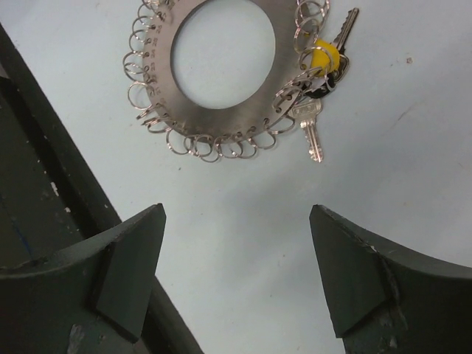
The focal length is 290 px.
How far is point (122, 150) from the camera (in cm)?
25.2
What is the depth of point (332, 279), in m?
0.115
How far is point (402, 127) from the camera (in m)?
0.190
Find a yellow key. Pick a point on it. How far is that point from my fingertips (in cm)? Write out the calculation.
Where the fingertips would meet: pixel (236, 211), depth ≈ 14.9 cm
Yellow key: pixel (320, 59), depth ≈ 19.8 cm
Forward = object depth - fingertip depth = 19.8 - 14.9 = 4.9 cm
Right of the fingertips ≈ 5.7 cm
Down from the fingertips ≈ -10.0 cm
Total distance = √(forward² + right² + down²) = √(4.9² + 5.7² + (-10.0)²) = 12.5 cm
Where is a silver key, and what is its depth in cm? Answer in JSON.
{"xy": [305, 110], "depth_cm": 20.8}
